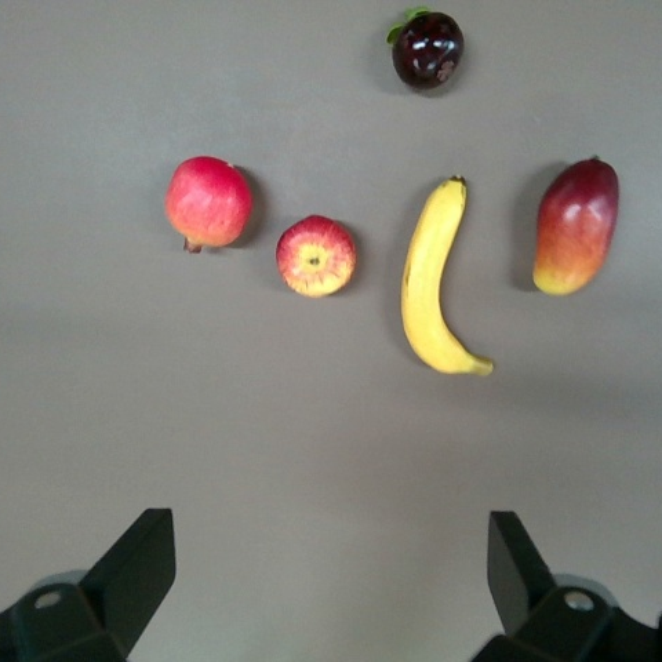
Question: If a vertical line is drawn on the image halfway between the apple near x=315, y=254 and the banana near x=437, y=348, is the banana near x=437, y=348 to its right or left? Format: JSON
Answer: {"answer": "right"}

Question: If a tracker's offset is estimated x minus true x (rightward positive), and it put the estimate on the banana near x=437, y=348 when the truth was the apple near x=315, y=254, is the offset negative or positive? Format: JSON
Answer: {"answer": "positive"}

